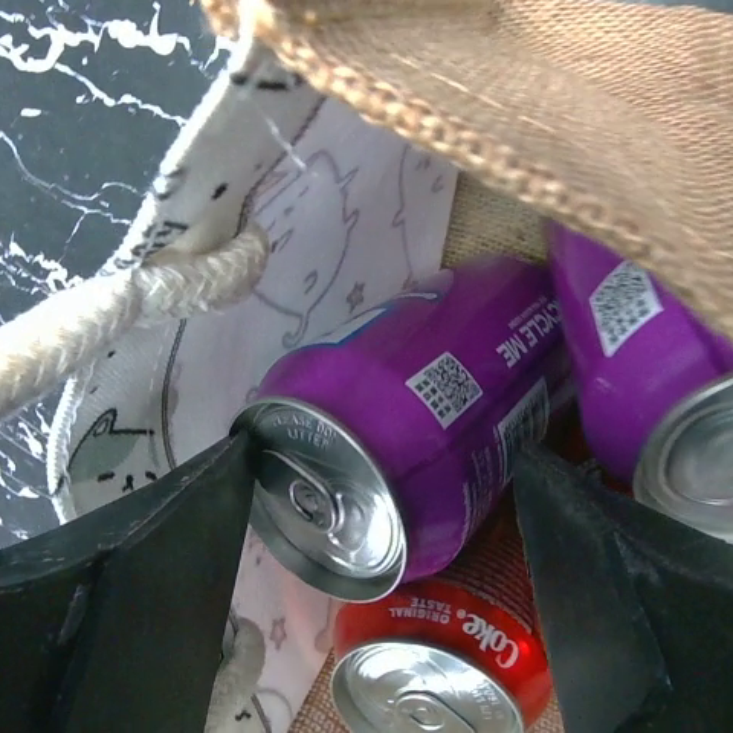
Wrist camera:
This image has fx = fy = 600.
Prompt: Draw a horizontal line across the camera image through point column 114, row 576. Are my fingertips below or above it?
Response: In the camera image, the fingertips are above point column 114, row 576.

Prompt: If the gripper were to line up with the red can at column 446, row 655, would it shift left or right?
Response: Right, I think.

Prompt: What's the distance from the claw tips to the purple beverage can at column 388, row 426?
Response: Looks like 2.1cm.

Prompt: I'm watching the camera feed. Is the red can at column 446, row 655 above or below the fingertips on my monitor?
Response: In the image, the red can at column 446, row 655 is below the fingertips.

